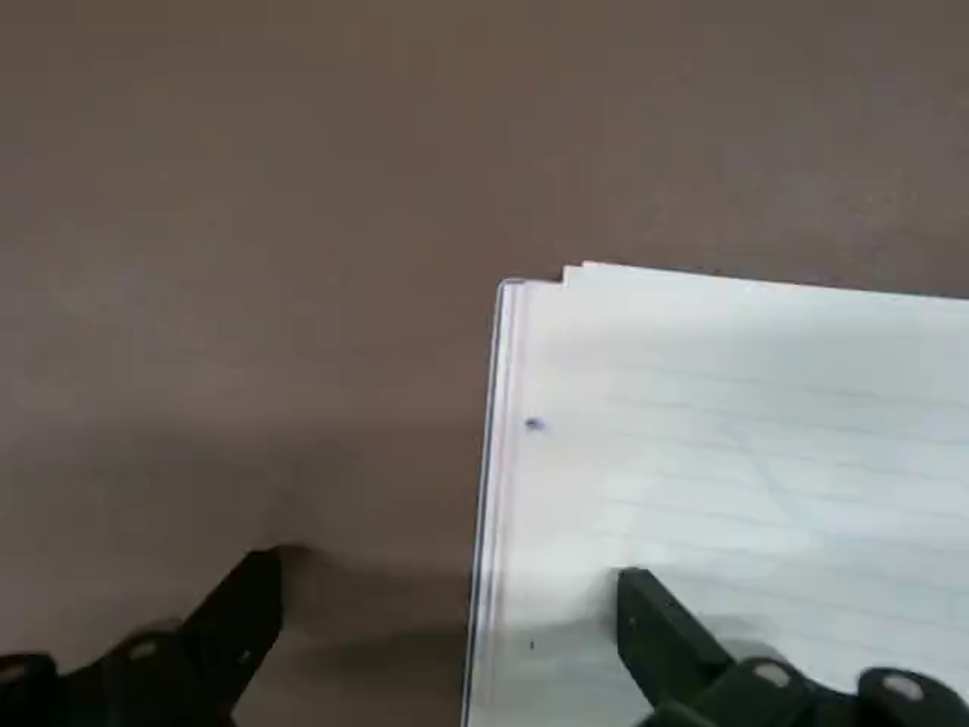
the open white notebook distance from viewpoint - 134 millimetres
